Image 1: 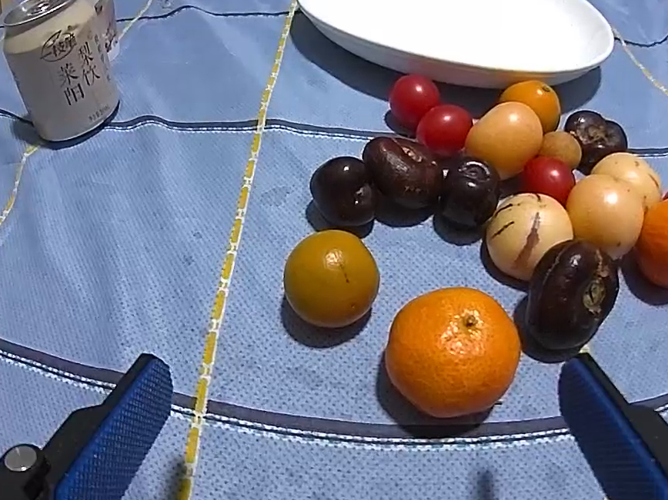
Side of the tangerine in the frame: right.
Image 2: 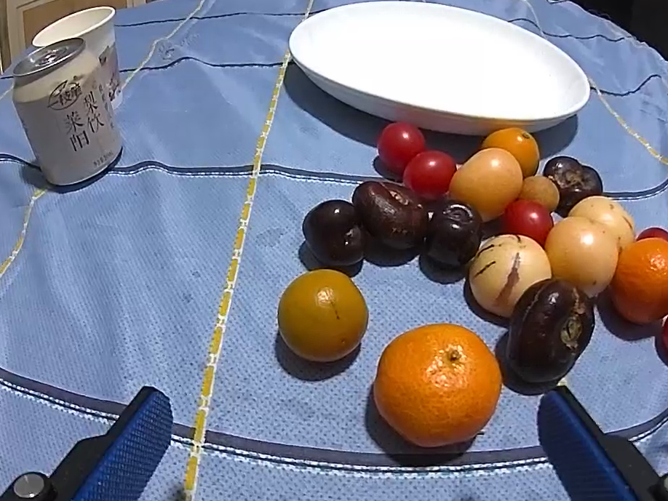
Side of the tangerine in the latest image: right.
